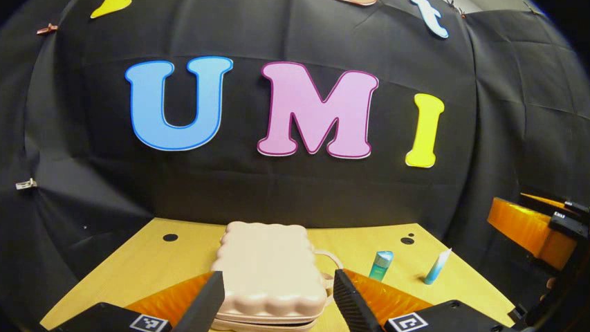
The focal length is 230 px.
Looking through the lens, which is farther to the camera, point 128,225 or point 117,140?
point 128,225

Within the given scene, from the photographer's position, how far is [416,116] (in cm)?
68.5

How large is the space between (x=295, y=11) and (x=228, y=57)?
271 mm

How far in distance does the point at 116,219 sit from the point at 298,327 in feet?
2.583

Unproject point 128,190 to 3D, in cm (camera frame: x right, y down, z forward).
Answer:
(-60.1, 9.7, 63.7)

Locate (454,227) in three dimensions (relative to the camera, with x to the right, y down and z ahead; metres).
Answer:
(0.807, 0.334, 0.862)

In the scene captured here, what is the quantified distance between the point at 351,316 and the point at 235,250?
15.79 inches

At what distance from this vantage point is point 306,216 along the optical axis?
2.467 feet

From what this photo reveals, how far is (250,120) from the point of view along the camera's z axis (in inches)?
24.27

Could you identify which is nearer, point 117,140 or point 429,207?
point 117,140

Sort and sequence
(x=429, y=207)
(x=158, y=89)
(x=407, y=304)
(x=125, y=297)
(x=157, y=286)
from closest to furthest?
1. (x=407, y=304)
2. (x=125, y=297)
3. (x=157, y=286)
4. (x=158, y=89)
5. (x=429, y=207)

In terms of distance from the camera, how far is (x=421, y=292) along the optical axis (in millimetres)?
443

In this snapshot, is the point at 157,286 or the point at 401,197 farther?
the point at 401,197

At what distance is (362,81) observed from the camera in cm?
62.4

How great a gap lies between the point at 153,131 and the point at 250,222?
0.474 metres

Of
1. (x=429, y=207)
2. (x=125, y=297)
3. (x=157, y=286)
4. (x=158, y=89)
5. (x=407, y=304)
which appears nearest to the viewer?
(x=407, y=304)

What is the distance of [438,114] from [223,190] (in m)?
0.837

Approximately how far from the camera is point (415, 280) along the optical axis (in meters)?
0.498

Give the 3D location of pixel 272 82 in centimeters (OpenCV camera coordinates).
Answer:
(-6.0, -27.1, 59.0)

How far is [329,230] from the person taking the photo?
2.582ft

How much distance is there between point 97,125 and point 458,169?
1.427 meters

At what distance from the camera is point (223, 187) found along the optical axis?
0.680 metres

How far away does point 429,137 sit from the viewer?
716mm
